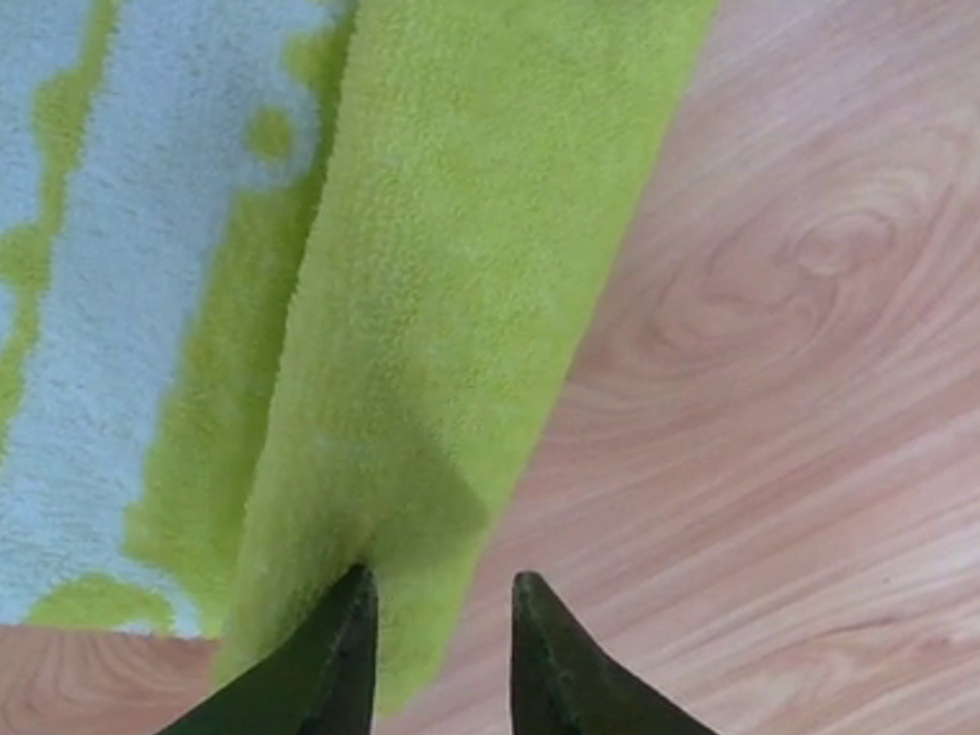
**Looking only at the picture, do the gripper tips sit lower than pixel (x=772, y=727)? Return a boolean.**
false

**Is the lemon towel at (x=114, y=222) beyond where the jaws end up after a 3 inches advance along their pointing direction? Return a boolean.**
false

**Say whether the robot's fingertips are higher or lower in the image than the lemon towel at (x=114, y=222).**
lower

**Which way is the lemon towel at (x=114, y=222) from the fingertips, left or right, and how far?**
1.7 inches left

